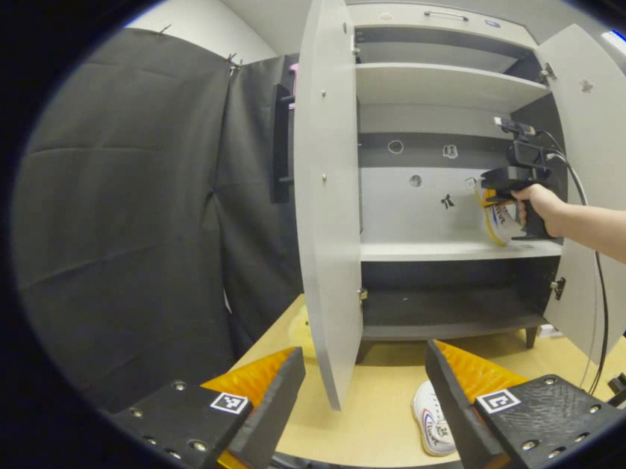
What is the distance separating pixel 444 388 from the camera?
84 millimetres

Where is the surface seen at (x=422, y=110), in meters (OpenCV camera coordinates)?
(0.302, -0.418, 0.558)

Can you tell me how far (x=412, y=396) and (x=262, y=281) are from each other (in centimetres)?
89.1

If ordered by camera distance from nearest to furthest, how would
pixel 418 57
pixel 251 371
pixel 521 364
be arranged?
pixel 251 371 → pixel 521 364 → pixel 418 57

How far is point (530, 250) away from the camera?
32.4 centimetres

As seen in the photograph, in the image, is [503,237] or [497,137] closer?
[503,237]

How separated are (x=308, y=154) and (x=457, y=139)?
61.4cm

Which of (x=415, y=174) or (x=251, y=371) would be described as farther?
(x=415, y=174)

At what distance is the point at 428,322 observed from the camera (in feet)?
1.48

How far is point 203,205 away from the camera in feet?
3.45

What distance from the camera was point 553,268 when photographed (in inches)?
13.04

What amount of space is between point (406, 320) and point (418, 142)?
0.55 meters

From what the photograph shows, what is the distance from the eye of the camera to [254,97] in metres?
0.96

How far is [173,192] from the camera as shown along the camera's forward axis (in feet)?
3.01

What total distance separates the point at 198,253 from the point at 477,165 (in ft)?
3.85

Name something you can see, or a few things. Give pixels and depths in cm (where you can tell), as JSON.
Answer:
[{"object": "shoe", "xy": [499, 221], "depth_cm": 37.2}, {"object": "cable", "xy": [605, 303]}, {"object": "higher shelf", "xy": [445, 80], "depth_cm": 38.4}]

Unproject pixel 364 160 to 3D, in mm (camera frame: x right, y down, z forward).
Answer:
(140, -240, 639)

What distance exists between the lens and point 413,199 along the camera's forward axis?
24.67 inches
